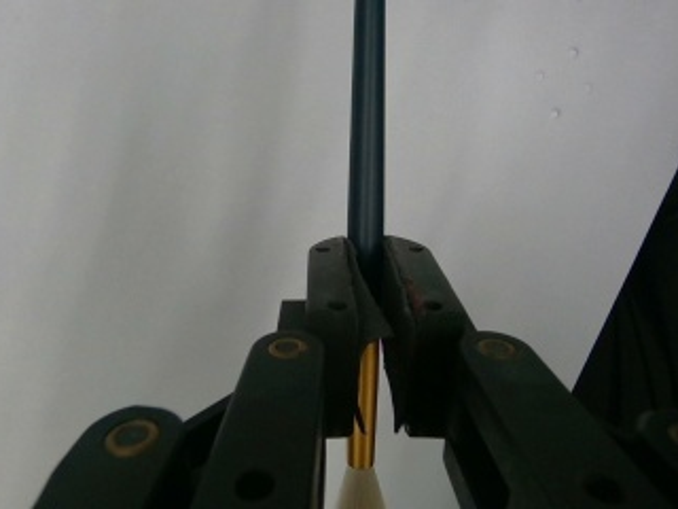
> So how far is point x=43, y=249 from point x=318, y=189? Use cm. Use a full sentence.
Point x=43, y=249 and point x=318, y=189 are 11.3 cm apart.
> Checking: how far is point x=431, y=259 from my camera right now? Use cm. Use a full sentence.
Point x=431, y=259 has a depth from the camera of 9.7 cm.
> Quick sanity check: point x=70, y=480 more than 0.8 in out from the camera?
Yes
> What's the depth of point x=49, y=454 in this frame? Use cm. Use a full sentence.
Point x=49, y=454 is at a depth of 19.4 cm.
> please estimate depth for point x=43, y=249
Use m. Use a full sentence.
The range from the camera to point x=43, y=249 is 0.177 m.
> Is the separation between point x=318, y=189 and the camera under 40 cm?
Yes
